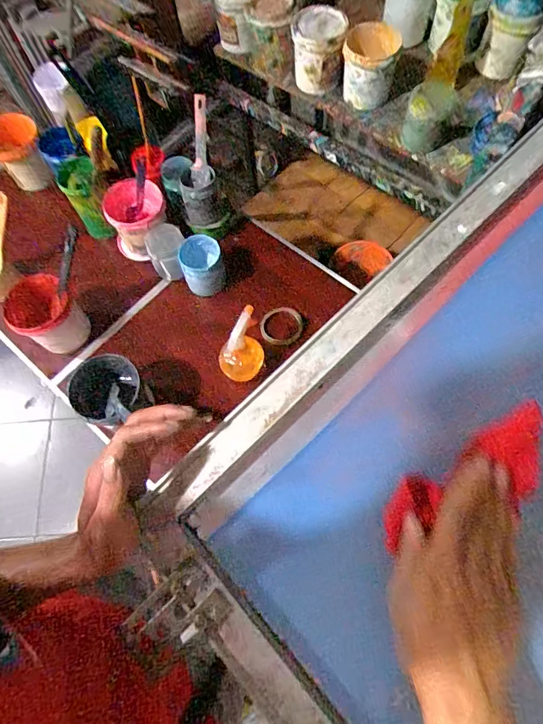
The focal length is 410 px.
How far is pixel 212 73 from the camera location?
3.659ft

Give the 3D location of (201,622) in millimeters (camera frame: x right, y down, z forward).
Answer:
(-55, 204, 325)

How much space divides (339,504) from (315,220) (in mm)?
1639

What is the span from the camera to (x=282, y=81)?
1.075 metres

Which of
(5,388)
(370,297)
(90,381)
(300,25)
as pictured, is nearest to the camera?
(370,297)

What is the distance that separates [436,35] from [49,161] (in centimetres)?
95.7

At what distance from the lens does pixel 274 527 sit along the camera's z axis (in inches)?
14.59

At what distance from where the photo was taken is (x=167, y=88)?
3.742 feet

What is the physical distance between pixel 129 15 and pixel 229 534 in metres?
1.233

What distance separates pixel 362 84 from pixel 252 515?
1008 mm

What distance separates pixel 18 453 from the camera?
1.588 metres

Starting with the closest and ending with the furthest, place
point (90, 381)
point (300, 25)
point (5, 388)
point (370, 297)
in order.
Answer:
1. point (370, 297)
2. point (90, 381)
3. point (300, 25)
4. point (5, 388)

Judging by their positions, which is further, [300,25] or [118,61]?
[118,61]

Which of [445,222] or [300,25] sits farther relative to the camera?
[300,25]

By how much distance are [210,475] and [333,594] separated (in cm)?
14.3

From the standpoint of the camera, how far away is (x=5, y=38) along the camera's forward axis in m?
1.446

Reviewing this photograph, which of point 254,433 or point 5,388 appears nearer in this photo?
point 254,433

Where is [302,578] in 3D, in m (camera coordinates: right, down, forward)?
(0.026, 0.186, 0.355)

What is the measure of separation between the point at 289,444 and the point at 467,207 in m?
0.297

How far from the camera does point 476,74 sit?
100.8 centimetres

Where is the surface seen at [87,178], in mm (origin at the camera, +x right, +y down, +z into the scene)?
(-402, -400, 903)

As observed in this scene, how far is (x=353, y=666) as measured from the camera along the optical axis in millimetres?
321

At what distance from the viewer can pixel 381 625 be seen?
1.082ft
